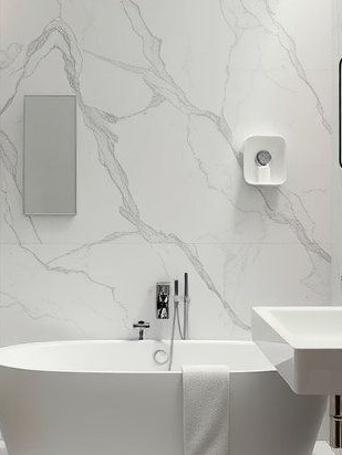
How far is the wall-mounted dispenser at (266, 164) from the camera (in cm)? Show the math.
Opposite edges: (264, 135), (264, 187)
Real size ≈ 25.6 cm
Apparent size = 187 - 135 = 52 px
Focal length ≈ 930 px
Depth = focal length * real size / apparent size = 930 * 25.6 / 52 = 457.8 cm
